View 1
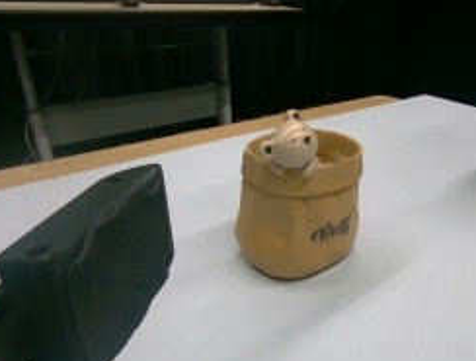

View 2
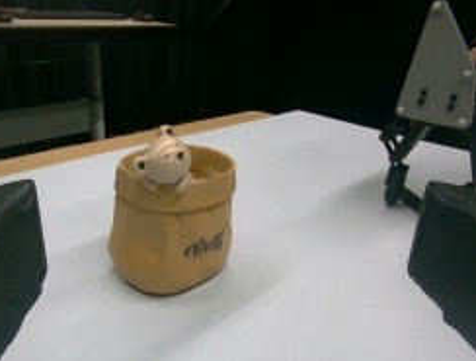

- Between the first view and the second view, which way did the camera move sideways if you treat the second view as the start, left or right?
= left
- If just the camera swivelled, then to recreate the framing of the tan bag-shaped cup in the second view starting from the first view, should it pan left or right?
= right
